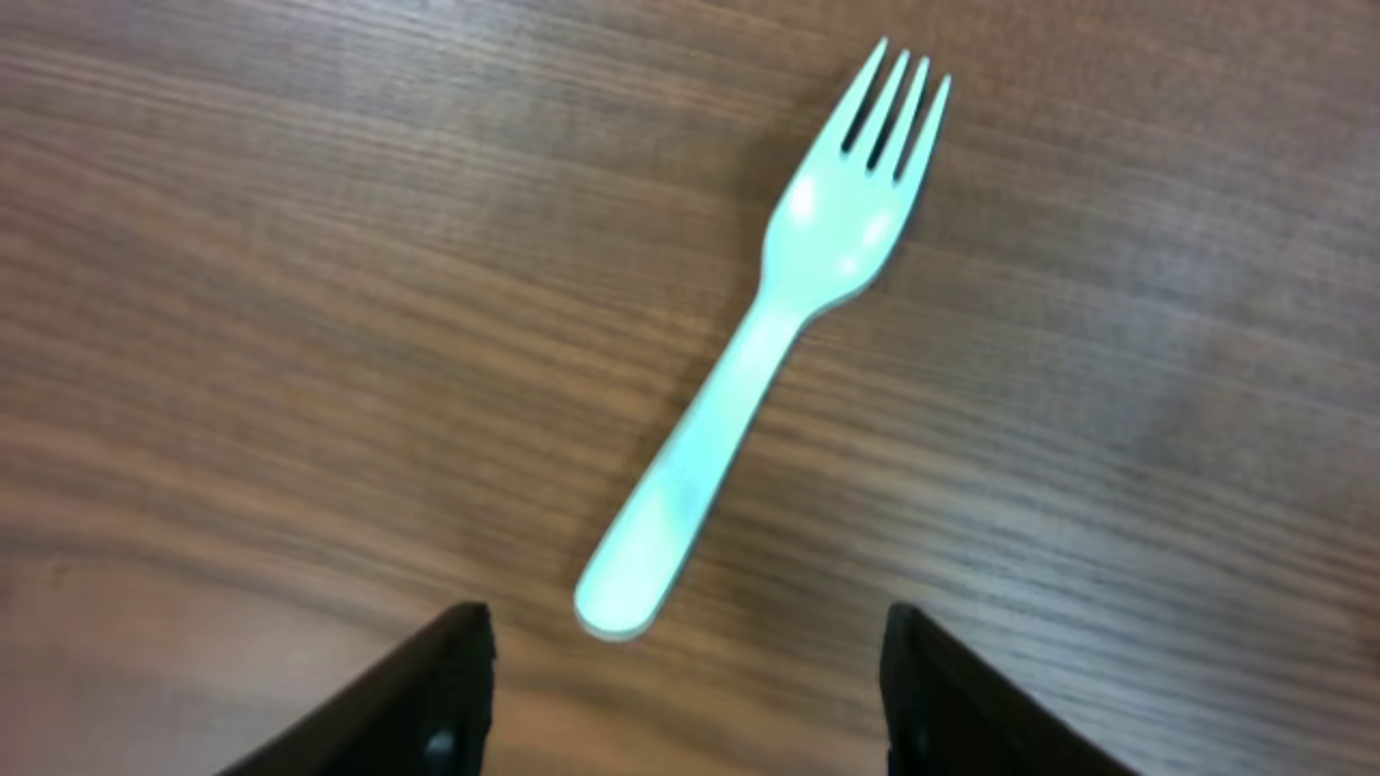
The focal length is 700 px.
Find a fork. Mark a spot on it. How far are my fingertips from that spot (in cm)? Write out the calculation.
Where the fingertips would meet: at (684, 637), depth ≈ 9.5 cm
Fork: at (846, 203), depth ≈ 14.4 cm
Forward = object depth - fingertip depth = 14.4 - 9.5 = 4.9 cm
Right of the fingertips ≈ 3.3 cm
Down from the fingertips ≈ -7.2 cm
Total distance = sqrt(forward^2 + right^2 + down^2) = sqrt(4.9^2 + 3.3^2 + (-7.2)^2) = 9.3 cm
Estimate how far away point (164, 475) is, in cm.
17.7
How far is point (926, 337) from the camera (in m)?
0.163
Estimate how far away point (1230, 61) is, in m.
0.141
